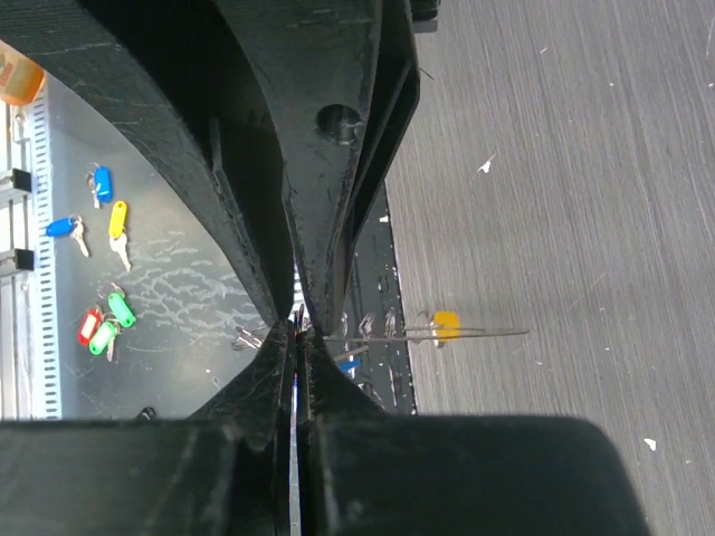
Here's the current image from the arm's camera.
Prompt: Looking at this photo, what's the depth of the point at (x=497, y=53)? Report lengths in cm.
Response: 49.1

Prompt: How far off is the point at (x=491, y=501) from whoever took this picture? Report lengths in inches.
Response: 1.2

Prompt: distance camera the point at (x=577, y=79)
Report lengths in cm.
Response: 47.0

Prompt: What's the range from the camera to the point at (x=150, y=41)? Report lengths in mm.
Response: 79

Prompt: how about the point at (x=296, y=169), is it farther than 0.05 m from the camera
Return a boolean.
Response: true

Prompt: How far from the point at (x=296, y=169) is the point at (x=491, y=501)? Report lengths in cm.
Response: 7.5

